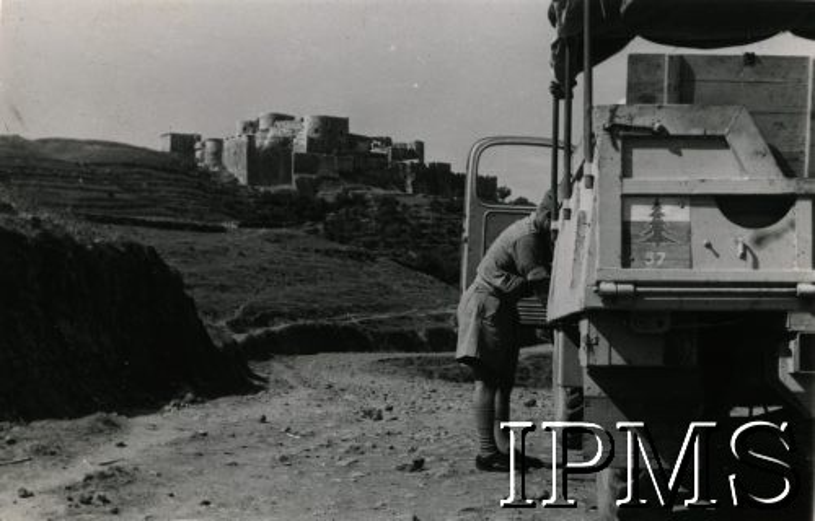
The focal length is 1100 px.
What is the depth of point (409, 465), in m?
7.59
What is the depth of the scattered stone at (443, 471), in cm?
756.6
